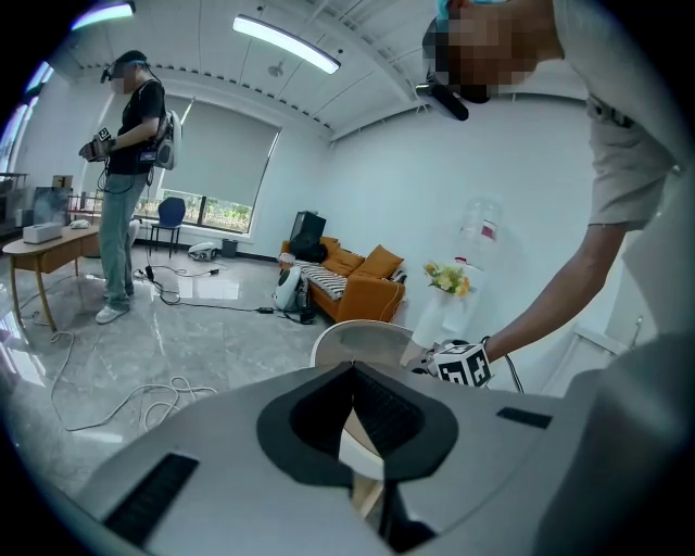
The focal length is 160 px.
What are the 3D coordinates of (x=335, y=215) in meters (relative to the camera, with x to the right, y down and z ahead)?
(-0.257, -1.036, 2.507)

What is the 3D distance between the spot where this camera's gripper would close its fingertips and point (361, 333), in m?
0.493

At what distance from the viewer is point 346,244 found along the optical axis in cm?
223.6

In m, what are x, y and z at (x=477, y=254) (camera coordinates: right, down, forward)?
(0.826, -0.171, 0.922)

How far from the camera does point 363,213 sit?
6.726 feet

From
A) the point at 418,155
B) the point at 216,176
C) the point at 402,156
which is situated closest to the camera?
the point at 418,155

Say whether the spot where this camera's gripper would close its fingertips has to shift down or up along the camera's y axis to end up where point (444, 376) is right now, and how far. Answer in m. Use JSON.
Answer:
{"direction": "down", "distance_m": 0.105}

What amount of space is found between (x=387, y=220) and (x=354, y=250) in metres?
0.573

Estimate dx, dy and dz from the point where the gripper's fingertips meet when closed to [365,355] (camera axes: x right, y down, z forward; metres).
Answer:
(0.034, 0.169, 0.352)

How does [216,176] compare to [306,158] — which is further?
[306,158]

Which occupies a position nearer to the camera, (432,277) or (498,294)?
(432,277)

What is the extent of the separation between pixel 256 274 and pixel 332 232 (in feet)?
4.197

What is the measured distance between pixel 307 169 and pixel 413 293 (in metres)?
2.967

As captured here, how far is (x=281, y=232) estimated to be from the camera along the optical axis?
2926 millimetres

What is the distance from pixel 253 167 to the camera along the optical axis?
2.310 meters

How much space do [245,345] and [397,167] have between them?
7.377ft

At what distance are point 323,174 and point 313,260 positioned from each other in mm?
2060

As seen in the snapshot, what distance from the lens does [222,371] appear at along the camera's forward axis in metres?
0.625

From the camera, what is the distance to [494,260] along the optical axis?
98.8cm

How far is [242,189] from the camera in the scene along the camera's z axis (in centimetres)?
235.7

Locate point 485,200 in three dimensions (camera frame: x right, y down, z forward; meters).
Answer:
(0.896, -0.536, 0.852)

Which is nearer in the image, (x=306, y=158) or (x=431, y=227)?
(x=431, y=227)

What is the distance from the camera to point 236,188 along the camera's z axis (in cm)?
228.5

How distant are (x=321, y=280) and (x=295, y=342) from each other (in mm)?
571

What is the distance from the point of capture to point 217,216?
229.0 cm

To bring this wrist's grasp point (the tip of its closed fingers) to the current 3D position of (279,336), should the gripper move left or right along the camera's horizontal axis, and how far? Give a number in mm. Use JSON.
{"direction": "left", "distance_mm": 511}

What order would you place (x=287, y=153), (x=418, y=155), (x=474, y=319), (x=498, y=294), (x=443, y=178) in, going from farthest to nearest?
(x=287, y=153) > (x=418, y=155) > (x=443, y=178) > (x=474, y=319) > (x=498, y=294)
